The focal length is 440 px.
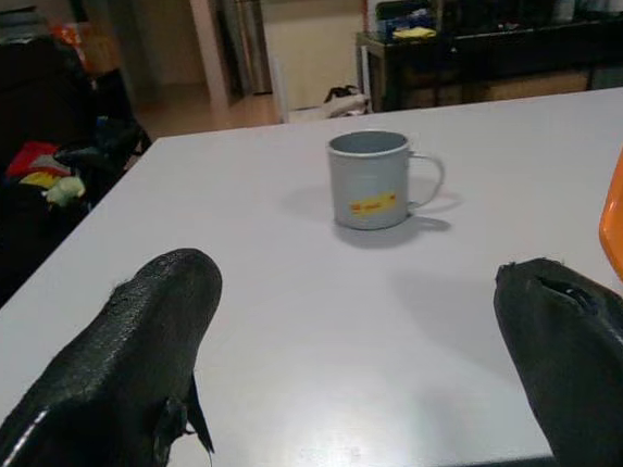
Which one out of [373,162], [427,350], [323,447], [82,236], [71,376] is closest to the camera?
[71,376]

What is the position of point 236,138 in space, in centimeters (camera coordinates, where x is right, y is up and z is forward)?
(-12.7, 16.3, 76.6)

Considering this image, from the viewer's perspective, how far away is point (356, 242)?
1.326 ft

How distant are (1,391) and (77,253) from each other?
7.45 inches

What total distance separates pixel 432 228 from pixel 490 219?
57 mm

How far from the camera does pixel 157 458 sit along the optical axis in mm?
70

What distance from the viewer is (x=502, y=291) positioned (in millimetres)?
95

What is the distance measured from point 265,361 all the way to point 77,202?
1.20 meters

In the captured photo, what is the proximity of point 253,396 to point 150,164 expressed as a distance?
0.53m

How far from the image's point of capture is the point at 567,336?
7.5 centimetres

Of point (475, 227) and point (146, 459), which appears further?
point (475, 227)

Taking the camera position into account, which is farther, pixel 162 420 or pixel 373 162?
pixel 373 162

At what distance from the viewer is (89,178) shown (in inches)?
51.11

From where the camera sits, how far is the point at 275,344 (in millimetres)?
302

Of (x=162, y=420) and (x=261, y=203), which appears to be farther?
(x=261, y=203)

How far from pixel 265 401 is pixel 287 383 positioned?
0.056 feet

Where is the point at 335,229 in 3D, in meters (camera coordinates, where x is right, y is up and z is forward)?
(0.024, 0.003, 0.429)

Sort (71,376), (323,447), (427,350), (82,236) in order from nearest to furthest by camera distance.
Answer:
(71,376) → (323,447) → (427,350) → (82,236)

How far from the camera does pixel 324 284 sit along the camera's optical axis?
35.5 centimetres

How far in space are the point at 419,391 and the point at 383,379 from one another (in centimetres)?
2.2

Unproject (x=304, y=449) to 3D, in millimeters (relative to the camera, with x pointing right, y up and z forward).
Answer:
(-3, -112, 229)

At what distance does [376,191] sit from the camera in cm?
38.9

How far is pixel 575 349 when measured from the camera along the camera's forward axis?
0.237ft
